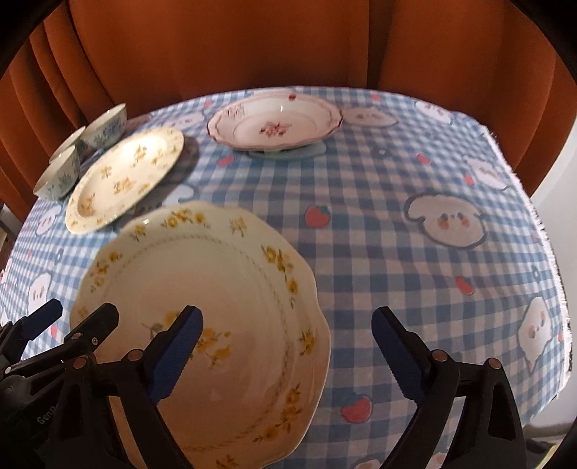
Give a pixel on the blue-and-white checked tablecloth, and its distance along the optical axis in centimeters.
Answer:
(396,235), 18.5 centimeters

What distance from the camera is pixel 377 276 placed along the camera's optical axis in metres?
0.17

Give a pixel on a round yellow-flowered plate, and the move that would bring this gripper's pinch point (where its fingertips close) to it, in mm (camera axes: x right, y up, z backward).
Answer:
[122, 180], offset (-238, 133, -116)

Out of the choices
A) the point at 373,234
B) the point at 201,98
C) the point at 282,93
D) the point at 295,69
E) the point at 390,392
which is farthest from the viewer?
the point at 201,98

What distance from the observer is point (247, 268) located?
15.7 cm

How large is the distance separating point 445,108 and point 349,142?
342 millimetres

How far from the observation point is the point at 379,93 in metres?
0.33

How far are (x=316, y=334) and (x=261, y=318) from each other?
4.4 centimetres

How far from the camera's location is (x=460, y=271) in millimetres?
162

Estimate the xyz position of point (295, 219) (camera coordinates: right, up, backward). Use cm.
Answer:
(0.8, 2.5, -19.5)

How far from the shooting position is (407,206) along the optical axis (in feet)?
0.66

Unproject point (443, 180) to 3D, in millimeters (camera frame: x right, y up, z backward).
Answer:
(200, 86, -225)

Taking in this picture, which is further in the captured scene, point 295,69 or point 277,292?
point 295,69

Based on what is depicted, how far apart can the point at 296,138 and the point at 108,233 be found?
0.860 feet

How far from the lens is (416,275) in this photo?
6.44 inches

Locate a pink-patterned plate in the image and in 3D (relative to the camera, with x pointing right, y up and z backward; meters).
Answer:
(273, 122), at (-0.019, 0.178, -0.282)

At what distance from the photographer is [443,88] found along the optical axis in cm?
29.6

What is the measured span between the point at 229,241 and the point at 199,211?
3.6cm

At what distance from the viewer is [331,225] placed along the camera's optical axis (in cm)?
19.3

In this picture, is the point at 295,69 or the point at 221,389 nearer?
the point at 221,389
